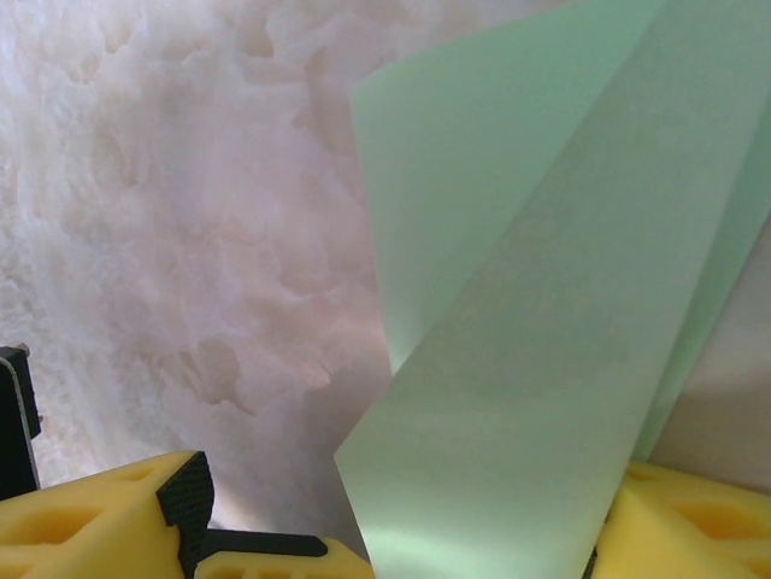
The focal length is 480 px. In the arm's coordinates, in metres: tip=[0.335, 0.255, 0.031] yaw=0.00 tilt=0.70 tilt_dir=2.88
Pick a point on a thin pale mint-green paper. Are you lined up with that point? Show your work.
Thin pale mint-green paper: pixel (483, 467)
Where the gripper would land if lowered straight down: (393, 470)
Offset right in the picture ≈ 0.016 m
Offset up in the picture ≈ 0.005 m
Picture right, in the arm's axes = (cos(yaw), sin(yaw)) = (cos(0.00), sin(0.00)) = (1.000, 0.000)
Picture up, in the arm's axes = (-sin(yaw), cos(yaw)) = (0.000, 1.000)
Move = offset right × picture right + offset up × picture up = 0.016 × (1.000, 0.000) + 0.005 × (0.000, 1.000) = (0.016, 0.005) m
New position = tip + move = (0.335, 0.255) + (0.016, 0.005) = (0.351, 0.260) m
Distance to move = √(0.016² + 0.005²) = 0.017 m
Lined up (within 0.02 m)? 0.017 < 0.02, so yes
